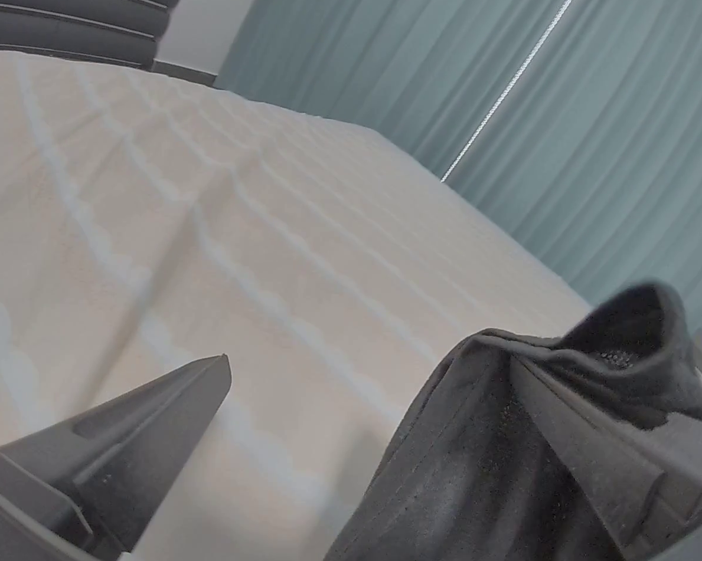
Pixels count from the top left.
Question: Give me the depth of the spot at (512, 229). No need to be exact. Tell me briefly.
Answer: About 1272 mm.

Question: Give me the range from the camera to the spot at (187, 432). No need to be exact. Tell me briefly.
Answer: Around 80 mm.

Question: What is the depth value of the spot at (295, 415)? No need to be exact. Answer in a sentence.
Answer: It's roughly 162 mm from the lens.

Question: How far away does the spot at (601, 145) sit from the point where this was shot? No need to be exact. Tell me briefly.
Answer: Somewhere near 967 mm.

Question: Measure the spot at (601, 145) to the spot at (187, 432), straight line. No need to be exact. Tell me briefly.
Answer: Close to 1538 mm.

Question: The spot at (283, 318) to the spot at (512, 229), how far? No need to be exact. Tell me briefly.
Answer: Around 1343 mm, point to point.

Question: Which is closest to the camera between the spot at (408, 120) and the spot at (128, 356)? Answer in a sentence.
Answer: That would be the spot at (128, 356).

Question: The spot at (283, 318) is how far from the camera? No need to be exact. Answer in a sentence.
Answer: I'd estimate 205 mm.

